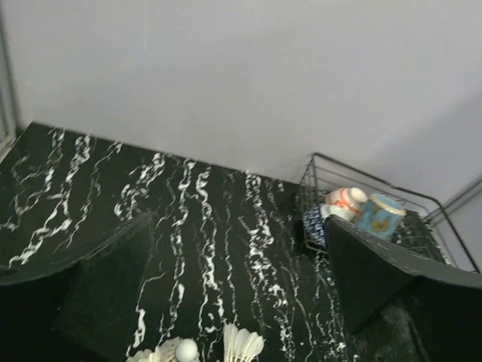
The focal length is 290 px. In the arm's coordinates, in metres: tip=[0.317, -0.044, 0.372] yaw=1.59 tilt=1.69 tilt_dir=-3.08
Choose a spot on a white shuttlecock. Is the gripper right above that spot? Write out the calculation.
White shuttlecock: pixel (243, 345)
Spot straight below the gripper: below the picture
Error right in the picture ≈ 0.126 m
Error up in the picture ≈ 0.059 m
Picture right, in the arm's axes = (cos(yaw), sin(yaw)) = (cos(1.59), sin(1.59)) = (-0.019, 1.000)
Picture up, in the arm's axes = (-sin(yaw), cos(yaw)) = (-1.000, -0.019)
Move = error right × picture right + error up × picture up = 0.126 × (-0.019, 1.000) + 0.059 × (-1.000, -0.019) = (-0.061, 0.125) m
Goal = tip + move = (0.317, -0.044) + (-0.061, 0.125) = (0.256, 0.081) m
Distance to move = √((-0.061)² + 0.125²) = 0.139 m
Lined up (within 0.02 m)? 0.139 ≥ 0.02, so no
